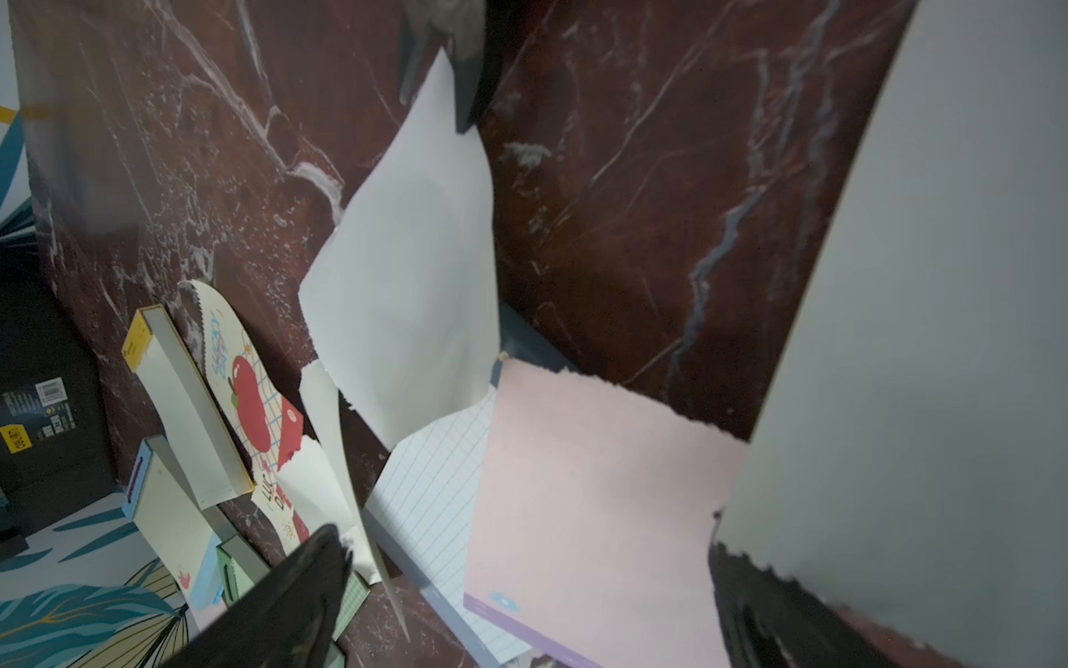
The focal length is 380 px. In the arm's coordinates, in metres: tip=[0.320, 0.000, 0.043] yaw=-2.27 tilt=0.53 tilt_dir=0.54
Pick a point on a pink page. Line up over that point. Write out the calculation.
Pink page: pixel (595, 491)
Where the gripper would land: (568, 478)
Error right in the image: about 0.008 m
Error up in the image: about -0.001 m
Image right, in the arm's axes = (cos(yaw), sin(yaw)) = (cos(-2.27), sin(-2.27)) = (-0.644, -0.765)
Image up, in the arm's axes = (-sin(yaw), cos(yaw)) = (0.765, -0.644)
Move = error right * image right + error up * image up = 0.008 * (-0.644, -0.765) + (-0.001) * (0.765, -0.644) = (-0.006, -0.005) m
Target = tip + move = (0.320, 0.000) + (-0.006, -0.005) = (0.314, -0.005) m
Distance to move = sqrt((-0.006)^2 + (-0.005)^2) = 0.008 m
Lined up already (within 0.02 m)? 0.008 < 0.02, so yes
